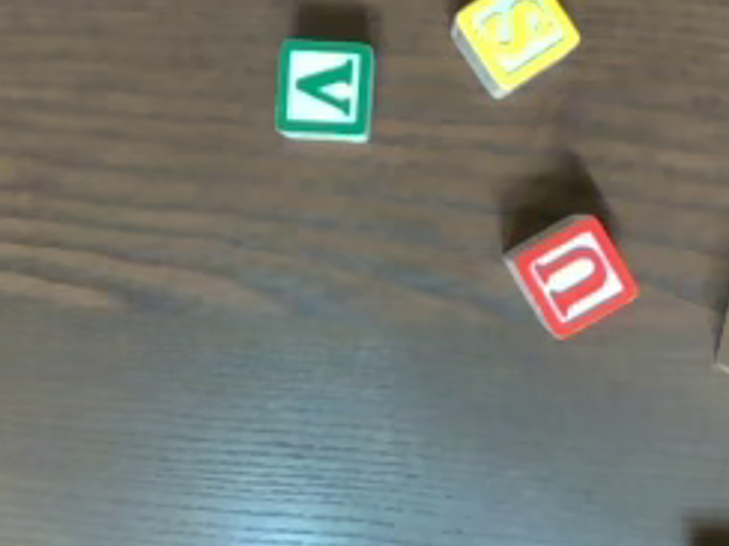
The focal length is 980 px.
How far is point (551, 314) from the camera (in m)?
0.31
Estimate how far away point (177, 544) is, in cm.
35.4
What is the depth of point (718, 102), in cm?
33.5
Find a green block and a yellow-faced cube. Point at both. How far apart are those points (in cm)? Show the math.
Green block: pixel (321, 67), depth ≈ 31.7 cm
Yellow-faced cube: pixel (515, 34), depth ≈ 31.3 cm
Gap across the image ≈ 6.3 cm
Depth gap = 31.7 - 31.3 = 0.4 cm
Distance = √(gap across the image² + depth gap²) = √(6.3² + 0.4²) = 6.3 cm
